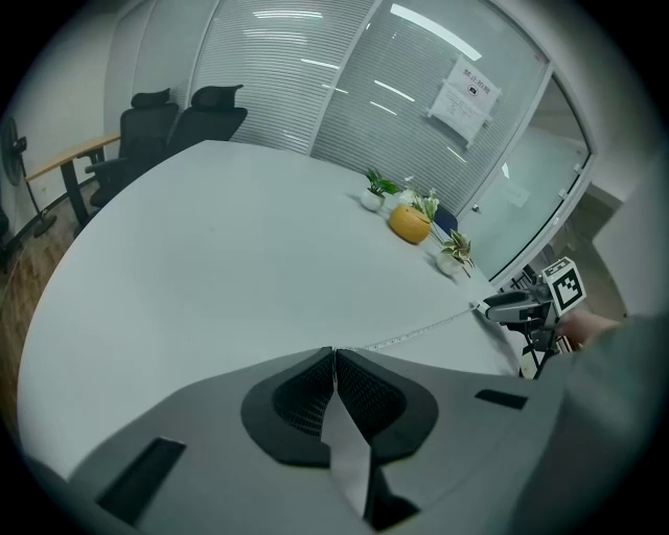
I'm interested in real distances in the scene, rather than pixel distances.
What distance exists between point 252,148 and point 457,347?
2.628 feet

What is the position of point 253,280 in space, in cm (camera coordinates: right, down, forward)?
(-7.4, 1.0, 13.6)

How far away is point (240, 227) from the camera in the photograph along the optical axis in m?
0.18

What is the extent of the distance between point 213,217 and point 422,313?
11.88 inches

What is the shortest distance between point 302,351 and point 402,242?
304 millimetres

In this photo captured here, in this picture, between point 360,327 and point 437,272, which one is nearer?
point 360,327

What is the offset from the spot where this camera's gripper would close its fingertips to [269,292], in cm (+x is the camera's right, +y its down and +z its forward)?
(-6.6, -3.3, 2.5)

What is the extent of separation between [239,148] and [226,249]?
21.85 inches

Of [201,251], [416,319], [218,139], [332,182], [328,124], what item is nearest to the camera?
[201,251]

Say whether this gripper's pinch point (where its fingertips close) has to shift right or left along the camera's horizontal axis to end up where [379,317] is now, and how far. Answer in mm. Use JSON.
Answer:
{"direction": "right", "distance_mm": 42}

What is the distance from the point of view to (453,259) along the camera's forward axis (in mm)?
277

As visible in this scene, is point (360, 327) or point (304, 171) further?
point (304, 171)

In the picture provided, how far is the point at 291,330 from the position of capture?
0.12 m

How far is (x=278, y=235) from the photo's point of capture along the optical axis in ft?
0.63

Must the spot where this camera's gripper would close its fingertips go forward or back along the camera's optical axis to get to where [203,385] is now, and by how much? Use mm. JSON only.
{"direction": "back", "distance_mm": 32}

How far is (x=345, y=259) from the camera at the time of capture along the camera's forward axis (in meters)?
0.21

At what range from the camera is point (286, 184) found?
12.60 inches

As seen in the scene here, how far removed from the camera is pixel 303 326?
12.6 centimetres

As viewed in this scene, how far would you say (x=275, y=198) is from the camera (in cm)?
25.8

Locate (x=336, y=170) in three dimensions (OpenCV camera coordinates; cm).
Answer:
(1.0, -41.7, 60.3)

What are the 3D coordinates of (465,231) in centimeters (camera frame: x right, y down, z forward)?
(159.0, -46.0, 155.7)

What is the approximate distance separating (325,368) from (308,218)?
0.21 metres

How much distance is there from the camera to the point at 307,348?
114 mm

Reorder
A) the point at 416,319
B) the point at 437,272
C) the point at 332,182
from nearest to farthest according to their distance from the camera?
1. the point at 416,319
2. the point at 437,272
3. the point at 332,182

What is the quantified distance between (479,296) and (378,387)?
0.44 m

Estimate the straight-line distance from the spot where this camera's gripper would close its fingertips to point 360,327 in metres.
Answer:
0.04

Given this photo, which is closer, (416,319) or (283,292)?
(283,292)
